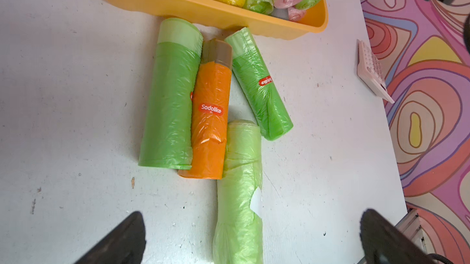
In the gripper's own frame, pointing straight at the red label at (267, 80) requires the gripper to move down.
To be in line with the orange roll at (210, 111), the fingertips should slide 4.2 centimeters to the left.
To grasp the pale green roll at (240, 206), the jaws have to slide left.
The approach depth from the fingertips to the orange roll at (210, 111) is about 14.0 centimeters.
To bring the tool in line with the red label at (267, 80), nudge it right.
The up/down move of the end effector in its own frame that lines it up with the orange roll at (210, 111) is 2.7 centimeters down.
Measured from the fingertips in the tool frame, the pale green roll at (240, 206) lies 1.0 centimeters to the left, 10.5 centimeters down and 9.3 centimeters forward.
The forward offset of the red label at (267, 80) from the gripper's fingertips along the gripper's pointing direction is 21.2 centimeters.
